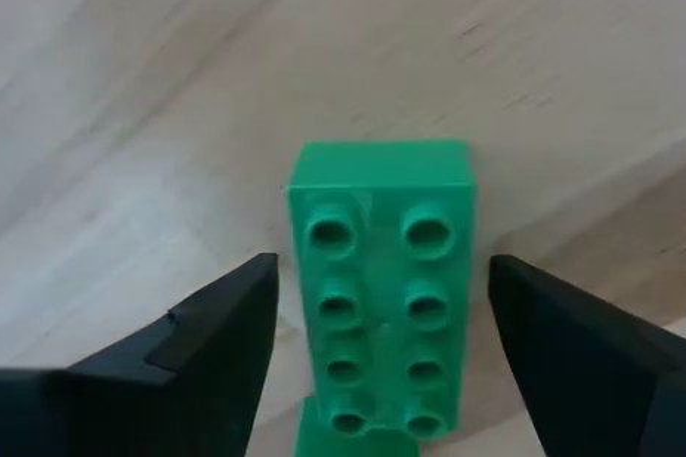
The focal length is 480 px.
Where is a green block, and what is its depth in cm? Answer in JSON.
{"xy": [382, 195], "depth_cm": 8.1}
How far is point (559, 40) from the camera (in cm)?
8.2
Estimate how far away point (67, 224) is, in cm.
11.0
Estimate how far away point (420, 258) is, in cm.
8.3
